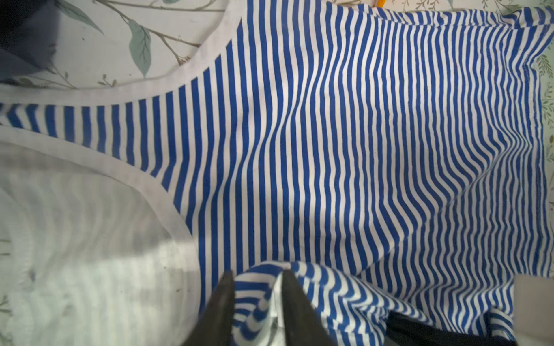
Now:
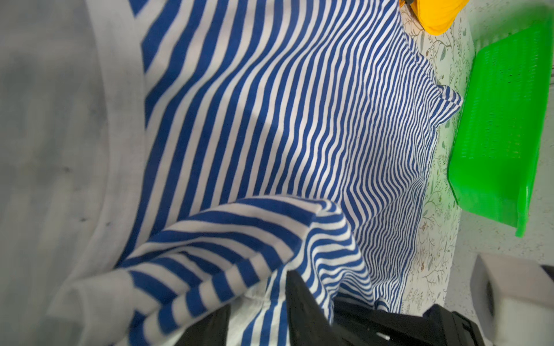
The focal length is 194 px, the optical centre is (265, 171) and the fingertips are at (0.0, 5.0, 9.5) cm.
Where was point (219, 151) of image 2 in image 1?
[238, 227]
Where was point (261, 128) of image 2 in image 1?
[264, 197]
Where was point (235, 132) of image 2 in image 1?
[246, 208]
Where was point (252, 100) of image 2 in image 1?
[251, 181]
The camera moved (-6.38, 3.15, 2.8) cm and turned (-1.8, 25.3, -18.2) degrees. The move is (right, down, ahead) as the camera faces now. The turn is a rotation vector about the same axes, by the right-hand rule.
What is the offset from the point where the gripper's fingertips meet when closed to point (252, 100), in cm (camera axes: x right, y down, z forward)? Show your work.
In image 1: (251, 181)
Lens distortion: small
With the camera's turn undone = (251, 181) rotated by (1.8, -25.3, 18.2) degrees = (155, 155)
Shift in x = 155 - 252 = -97 px
Pixels from centre = 155 - 265 = -110 px
Depth = (focal length * move right - pixels from centre * move ahead) / shift = (194 * (-6.38) - (-110) * 2.8) / (-97) = (-1237.72 - (-308)) / (-97) = -929.72 / (-97) = 9.6 cm
Right of the camera: about -0.7 cm
Down from the camera: about -3.3 cm
From the fingertips = (right, down, depth) - fingertips = (-0.7, -3.3, 9.6) - (0.0, 5.0, 9.5) = (-0.7, -8.3, 0.1) cm
Would closing now pinch that exact spot? no
